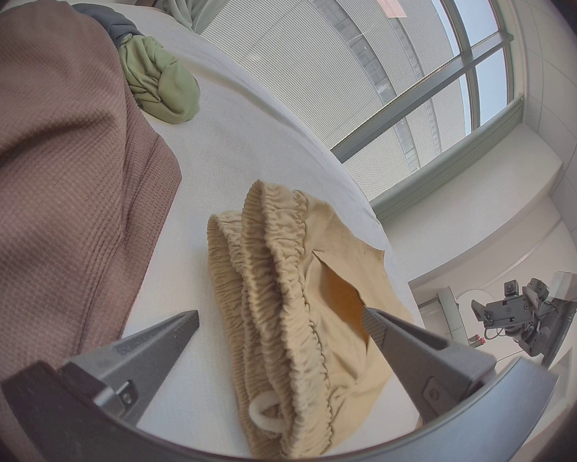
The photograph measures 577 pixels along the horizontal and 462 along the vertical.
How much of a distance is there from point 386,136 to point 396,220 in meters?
1.002

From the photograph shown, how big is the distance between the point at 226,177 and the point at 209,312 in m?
0.122

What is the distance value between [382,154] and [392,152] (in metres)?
0.111

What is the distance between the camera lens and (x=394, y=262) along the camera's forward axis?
2.643ft

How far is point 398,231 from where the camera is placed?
1825 mm

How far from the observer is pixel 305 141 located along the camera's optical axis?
0.569 m

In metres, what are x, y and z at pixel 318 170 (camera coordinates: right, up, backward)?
(0.081, 0.163, -0.450)

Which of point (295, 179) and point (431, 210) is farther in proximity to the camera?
point (431, 210)

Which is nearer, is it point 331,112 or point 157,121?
point 157,121

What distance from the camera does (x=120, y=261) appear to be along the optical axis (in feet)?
0.200

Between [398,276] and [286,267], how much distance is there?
32.00 inches

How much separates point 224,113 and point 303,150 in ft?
0.889

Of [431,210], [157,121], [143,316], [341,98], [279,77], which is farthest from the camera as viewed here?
[431,210]

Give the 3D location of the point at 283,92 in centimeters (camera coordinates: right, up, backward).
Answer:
(-2.0, 91.1, -95.3)

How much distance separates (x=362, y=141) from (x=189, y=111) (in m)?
1.424

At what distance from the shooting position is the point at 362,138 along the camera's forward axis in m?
1.231

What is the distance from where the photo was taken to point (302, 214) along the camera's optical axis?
98 mm

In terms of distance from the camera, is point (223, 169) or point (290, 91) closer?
point (223, 169)

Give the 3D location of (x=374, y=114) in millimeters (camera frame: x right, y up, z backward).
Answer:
(709, 928, -1154)

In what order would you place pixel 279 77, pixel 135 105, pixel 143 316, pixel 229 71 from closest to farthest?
pixel 143 316, pixel 135 105, pixel 229 71, pixel 279 77

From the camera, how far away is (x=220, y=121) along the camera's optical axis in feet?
0.655

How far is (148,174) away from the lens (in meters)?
0.085

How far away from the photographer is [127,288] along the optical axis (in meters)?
0.061
